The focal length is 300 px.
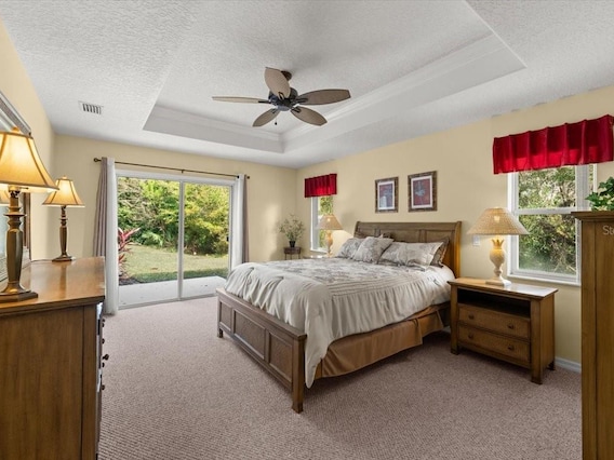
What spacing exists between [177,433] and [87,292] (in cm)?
122

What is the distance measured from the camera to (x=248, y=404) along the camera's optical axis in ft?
7.26

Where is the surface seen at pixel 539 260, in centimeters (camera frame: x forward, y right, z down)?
(306, 244, 32)

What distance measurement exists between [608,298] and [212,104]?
404 cm

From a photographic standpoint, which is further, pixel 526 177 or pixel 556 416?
pixel 526 177

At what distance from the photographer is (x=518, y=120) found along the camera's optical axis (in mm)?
3114

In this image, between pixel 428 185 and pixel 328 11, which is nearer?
pixel 328 11

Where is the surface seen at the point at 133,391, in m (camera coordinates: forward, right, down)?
(2.37, -1.37, 1.28)

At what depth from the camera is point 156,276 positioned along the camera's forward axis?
5051 millimetres

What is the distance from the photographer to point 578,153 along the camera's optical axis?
2.66 metres

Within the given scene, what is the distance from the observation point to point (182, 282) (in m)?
5.13

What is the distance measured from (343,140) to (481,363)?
10.4 feet

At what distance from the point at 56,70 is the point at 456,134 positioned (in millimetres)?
4097

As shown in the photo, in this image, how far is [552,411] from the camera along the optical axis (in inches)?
82.5

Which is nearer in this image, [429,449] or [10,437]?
[10,437]

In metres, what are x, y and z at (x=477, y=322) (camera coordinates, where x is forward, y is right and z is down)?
(2.88, 1.67, 0.91)

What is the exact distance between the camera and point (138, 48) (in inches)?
85.8

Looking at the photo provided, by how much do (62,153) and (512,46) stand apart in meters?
5.28

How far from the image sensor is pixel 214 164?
536 centimetres

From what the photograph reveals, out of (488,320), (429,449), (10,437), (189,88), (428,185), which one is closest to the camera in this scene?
(10,437)

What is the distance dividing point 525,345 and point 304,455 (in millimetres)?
2102

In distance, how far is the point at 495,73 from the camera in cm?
244

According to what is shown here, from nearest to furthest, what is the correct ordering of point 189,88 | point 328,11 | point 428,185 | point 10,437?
point 10,437 → point 328,11 → point 189,88 → point 428,185
